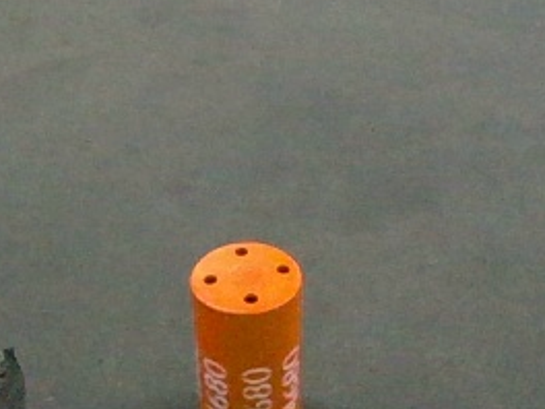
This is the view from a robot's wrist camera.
(1) Point to the orange cap, then give the depth in mm.
Solution: column 246, row 350, 321 mm
(2) Please report the distance between the lens and the spot at pixel column 104, row 364. Measure in mm. Just the number.
Solution: 398
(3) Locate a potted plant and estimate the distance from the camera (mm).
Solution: not found
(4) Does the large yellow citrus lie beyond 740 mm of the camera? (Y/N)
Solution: can't see any large yellow citrus
